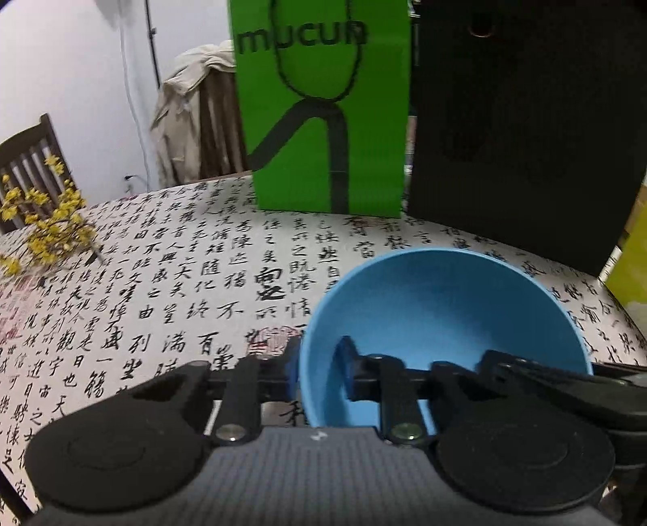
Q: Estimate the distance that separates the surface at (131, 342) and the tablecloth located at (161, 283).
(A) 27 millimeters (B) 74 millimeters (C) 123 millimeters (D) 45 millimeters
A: (B) 74 millimeters
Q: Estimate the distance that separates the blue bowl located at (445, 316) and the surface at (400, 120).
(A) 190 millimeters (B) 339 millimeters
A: (A) 190 millimeters
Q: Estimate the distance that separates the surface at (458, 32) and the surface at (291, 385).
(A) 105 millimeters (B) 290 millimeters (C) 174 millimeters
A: (B) 290 millimeters
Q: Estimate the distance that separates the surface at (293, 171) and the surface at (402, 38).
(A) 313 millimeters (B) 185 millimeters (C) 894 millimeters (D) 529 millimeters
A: (B) 185 millimeters
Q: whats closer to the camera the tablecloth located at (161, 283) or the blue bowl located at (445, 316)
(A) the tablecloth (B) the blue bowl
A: (B) the blue bowl
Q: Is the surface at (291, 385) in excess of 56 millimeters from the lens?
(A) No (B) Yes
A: (B) Yes
